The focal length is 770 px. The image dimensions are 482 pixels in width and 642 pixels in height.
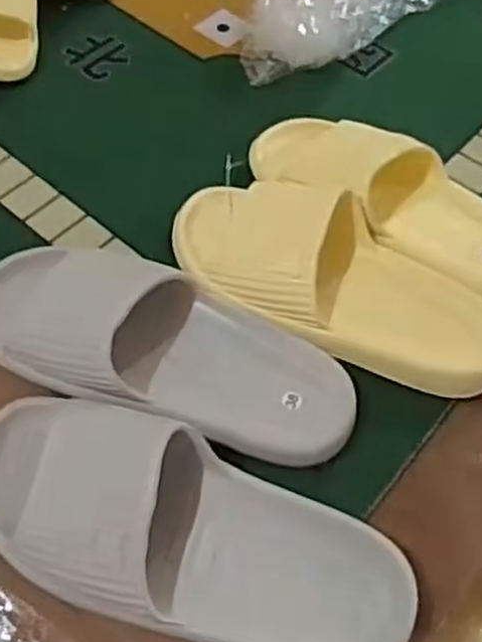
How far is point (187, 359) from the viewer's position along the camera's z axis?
51.0 cm

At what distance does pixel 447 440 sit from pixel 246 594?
0.162 meters

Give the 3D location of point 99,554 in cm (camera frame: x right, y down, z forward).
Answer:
(-7.7, 12.6, 42.4)

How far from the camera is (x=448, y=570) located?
0.468m

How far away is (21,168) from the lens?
612 millimetres

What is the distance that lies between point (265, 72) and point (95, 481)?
1.345 ft

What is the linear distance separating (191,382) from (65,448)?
3.72 inches

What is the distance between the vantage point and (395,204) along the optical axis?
0.584 meters

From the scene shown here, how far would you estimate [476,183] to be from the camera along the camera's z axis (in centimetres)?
64.3

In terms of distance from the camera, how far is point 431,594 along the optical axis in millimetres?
459

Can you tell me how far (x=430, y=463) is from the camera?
0.497m

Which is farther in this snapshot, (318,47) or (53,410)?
(318,47)

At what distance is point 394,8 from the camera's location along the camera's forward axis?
0.753 metres

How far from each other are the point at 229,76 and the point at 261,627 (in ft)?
1.534

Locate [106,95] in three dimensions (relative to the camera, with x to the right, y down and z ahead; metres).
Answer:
(-0.121, -0.203, 0.679)

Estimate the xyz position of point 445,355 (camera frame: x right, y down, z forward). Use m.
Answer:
(0.136, 0.023, 0.527)

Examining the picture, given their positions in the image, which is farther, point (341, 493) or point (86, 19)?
point (86, 19)

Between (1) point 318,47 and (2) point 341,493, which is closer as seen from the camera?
(2) point 341,493

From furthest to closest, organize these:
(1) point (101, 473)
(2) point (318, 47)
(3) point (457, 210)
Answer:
(2) point (318, 47) > (3) point (457, 210) > (1) point (101, 473)

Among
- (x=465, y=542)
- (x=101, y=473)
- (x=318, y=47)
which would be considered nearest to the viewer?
(x=101, y=473)

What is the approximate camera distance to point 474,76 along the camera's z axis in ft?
2.333

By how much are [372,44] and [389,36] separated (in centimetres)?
2.6

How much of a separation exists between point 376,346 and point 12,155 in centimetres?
32.8
